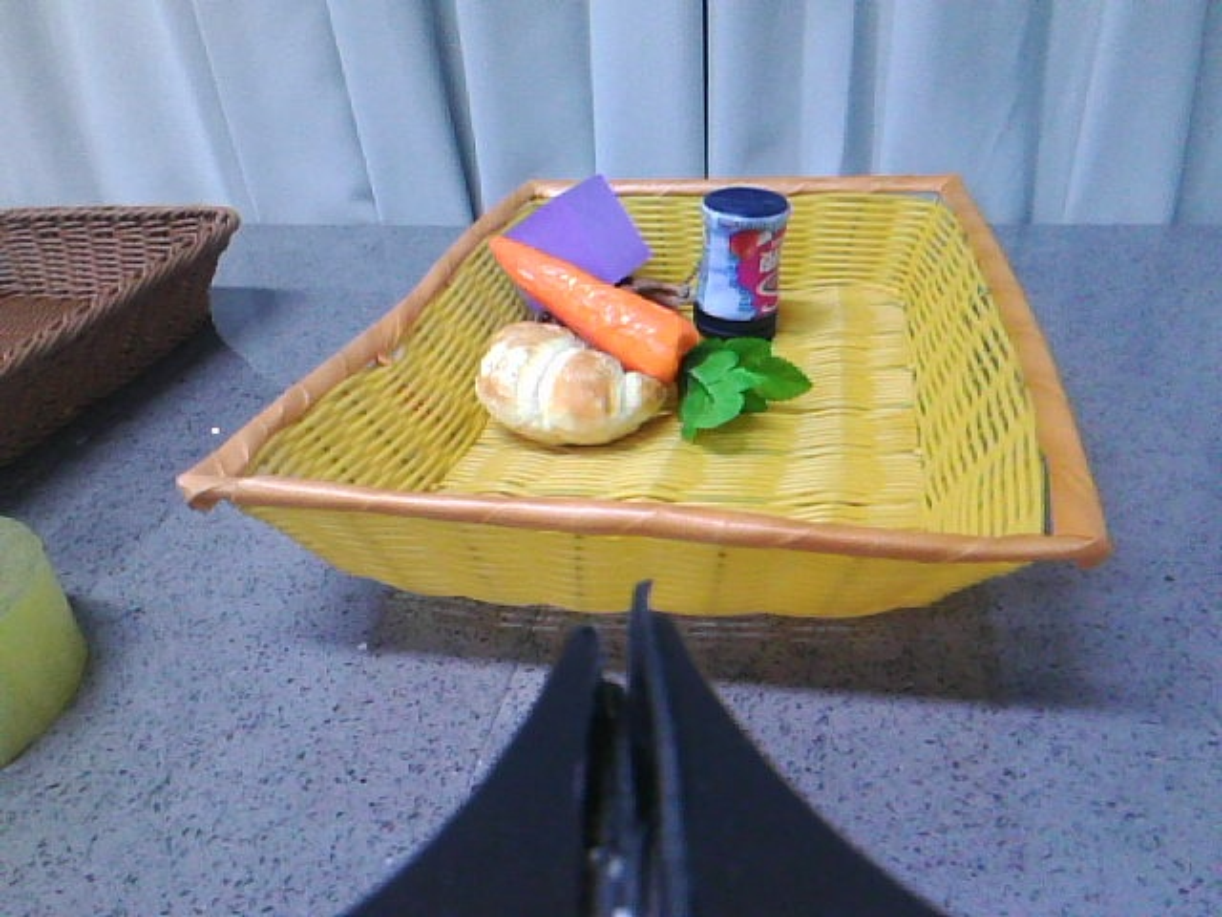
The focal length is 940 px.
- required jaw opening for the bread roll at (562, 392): 4.9 cm
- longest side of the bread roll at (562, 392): 7.9 cm
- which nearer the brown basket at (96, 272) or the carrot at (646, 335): the carrot
